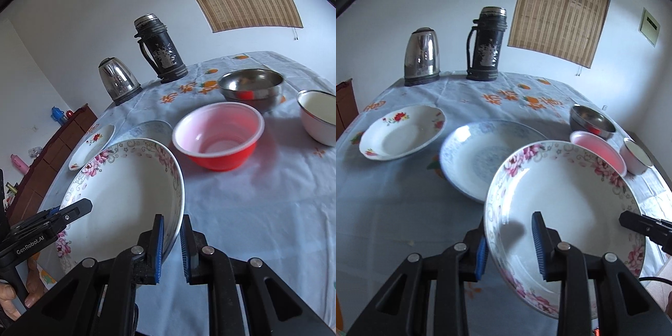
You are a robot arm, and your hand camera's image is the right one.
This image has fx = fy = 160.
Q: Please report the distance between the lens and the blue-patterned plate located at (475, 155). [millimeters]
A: roughly 244 millimeters
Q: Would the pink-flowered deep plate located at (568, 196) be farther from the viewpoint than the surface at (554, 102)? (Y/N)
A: N
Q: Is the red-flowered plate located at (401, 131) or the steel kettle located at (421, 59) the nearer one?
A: the red-flowered plate
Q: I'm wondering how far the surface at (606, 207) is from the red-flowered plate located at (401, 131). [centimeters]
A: roughly 37.1 centimeters
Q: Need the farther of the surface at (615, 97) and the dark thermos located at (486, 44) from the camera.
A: the surface at (615, 97)
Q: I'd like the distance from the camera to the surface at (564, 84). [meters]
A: roughly 0.802 meters
